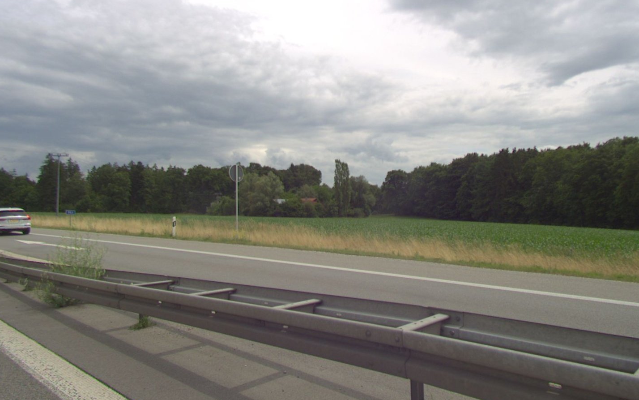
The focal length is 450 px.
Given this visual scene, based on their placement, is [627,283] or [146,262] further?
[146,262]

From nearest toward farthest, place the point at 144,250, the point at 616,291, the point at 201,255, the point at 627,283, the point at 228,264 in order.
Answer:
the point at 616,291, the point at 627,283, the point at 228,264, the point at 201,255, the point at 144,250

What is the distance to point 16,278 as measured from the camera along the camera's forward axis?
27.3 feet

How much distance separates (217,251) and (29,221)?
12630 mm

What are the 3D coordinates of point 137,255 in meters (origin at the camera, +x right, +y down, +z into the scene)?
(-5.73, 1.71, 14.25)

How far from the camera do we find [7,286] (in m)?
8.77

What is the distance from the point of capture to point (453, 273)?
394 inches

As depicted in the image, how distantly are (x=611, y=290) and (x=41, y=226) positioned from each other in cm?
2408

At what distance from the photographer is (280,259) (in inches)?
508

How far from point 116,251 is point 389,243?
18.6m

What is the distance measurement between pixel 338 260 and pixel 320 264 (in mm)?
1092

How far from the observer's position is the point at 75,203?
32.2 m

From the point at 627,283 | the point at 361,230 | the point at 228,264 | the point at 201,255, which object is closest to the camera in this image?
the point at 627,283

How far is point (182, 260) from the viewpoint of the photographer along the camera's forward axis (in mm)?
13000

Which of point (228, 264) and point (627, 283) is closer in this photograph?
point (627, 283)

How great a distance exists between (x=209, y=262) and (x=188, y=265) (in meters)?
0.71

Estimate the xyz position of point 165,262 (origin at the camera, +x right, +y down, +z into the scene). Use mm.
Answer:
(-4281, 1693, 12615)

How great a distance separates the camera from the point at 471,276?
9.62 meters

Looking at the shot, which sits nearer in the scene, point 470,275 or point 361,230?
point 470,275

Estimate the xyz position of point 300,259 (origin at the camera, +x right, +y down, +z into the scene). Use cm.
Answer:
(-57, 170, 1325)

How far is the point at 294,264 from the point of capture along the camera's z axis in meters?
11.8

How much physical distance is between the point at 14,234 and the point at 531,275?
74.6 feet

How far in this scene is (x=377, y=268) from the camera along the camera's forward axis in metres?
10.9
